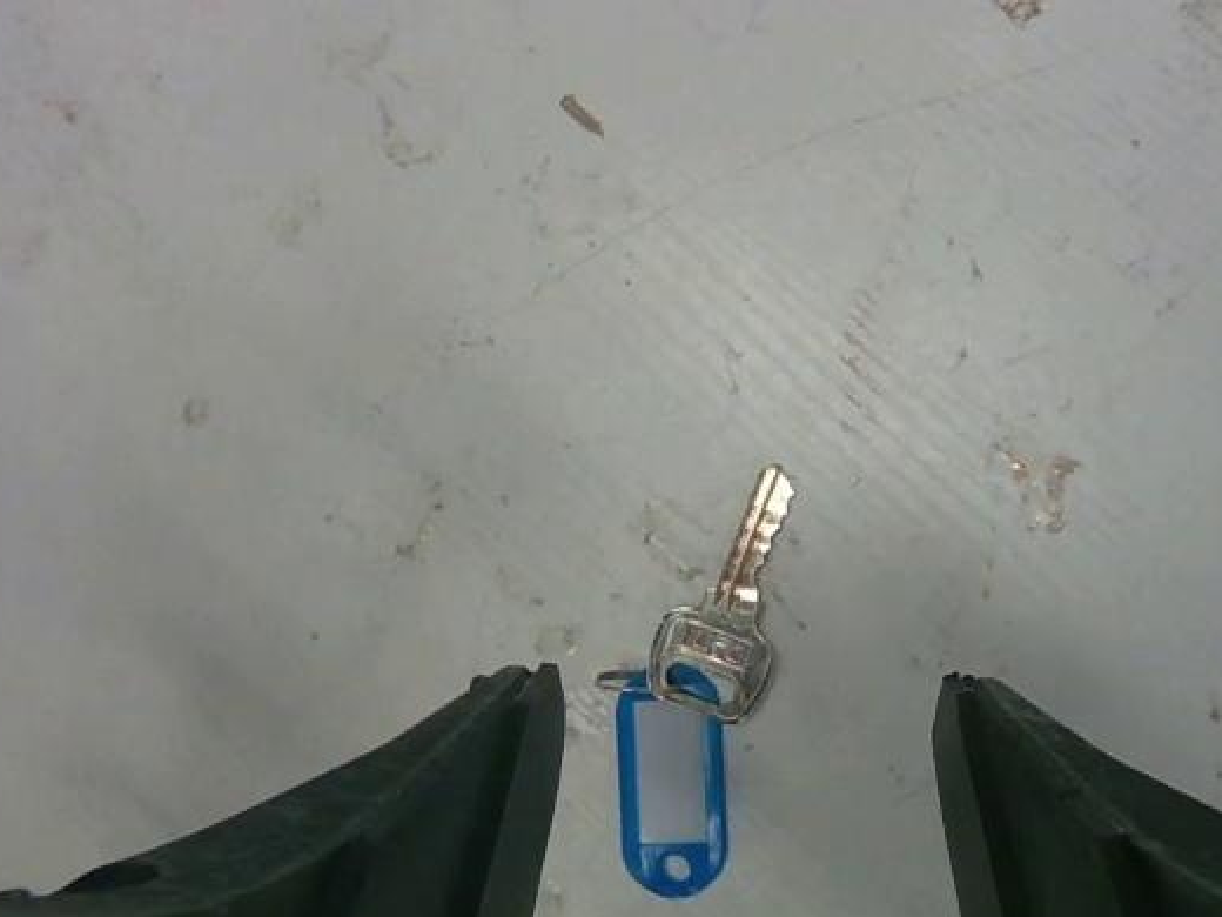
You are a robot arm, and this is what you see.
Input: How long would the blue tag at (673, 835) be if I held it up to a ruler, in cm? Number only.
Output: 4
Input: Estimate the blue tag at (673, 835)'s real width, not how big it looks in the image. (in cm) Number only.
Output: 2
Input: What distance is there between the small silver key at (708, 636) and the blue tag at (673, 835), in cm? Number only.
Output: 4
